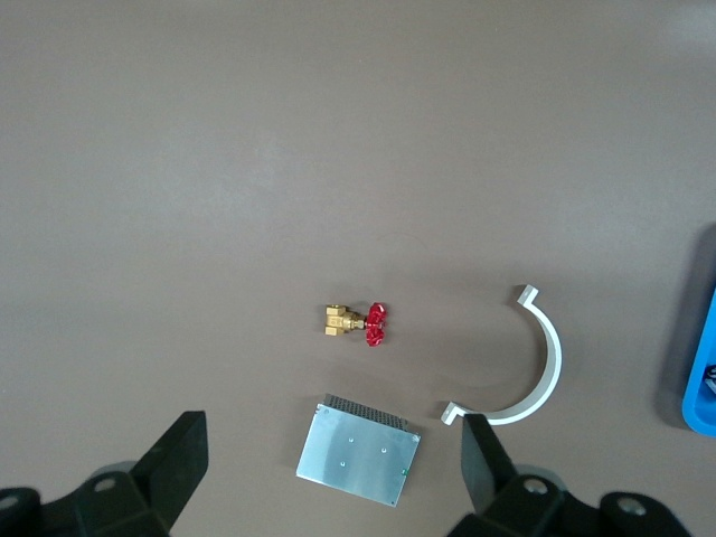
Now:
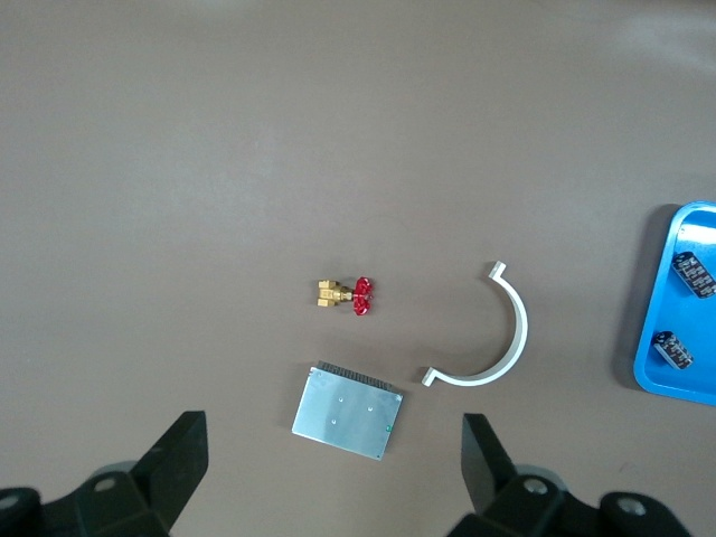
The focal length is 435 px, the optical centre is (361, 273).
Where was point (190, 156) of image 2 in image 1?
[183, 165]
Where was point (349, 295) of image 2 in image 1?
[361, 324]
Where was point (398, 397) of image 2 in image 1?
[416, 438]
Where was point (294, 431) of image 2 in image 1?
[299, 474]
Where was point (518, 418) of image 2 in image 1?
[549, 460]
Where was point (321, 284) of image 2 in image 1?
[329, 311]
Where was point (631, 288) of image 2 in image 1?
[679, 315]
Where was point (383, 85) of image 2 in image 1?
[399, 85]
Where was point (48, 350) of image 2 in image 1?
[25, 380]
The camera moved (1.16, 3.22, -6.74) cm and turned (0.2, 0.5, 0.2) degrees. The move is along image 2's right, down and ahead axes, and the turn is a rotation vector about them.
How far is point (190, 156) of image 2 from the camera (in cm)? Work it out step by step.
Same point in image 1: (183, 165)
Lens distortion: small
Corrected for the turn = (183, 165) rotated by (-0.2, -0.5, -0.2) degrees = (178, 167)
Shift in x = 178 - 190 = -12 px
Pixels from centre = 178 - 361 = -183 px
Depth = (focal length * move right - pixels from centre * move ahead) / shift = (435 * 1.16 - (-183) * (-6.74)) / (-12) = (504.6 - 1233.42) / (-12) = -728.82 / (-12) = 60.7 cm
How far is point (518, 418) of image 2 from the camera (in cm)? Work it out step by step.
Same point in image 1: (549, 460)
Lens distortion: small
Corrected for the turn = (549, 460) rotated by (-0.2, -0.5, -0.2) degrees = (545, 460)
Shift in y = 460 - 418 = 42 px
Pixels from centre = 460 - 273 = 187 px
Depth = (focal length * move down - pixels from centre * move ahead) / shift = (435 * 3.22 - 187 * (-6.74)) / 42 = (1400.7 - (-1260.38)) / 42 = 2661.08 / 42 = 63.4 cm
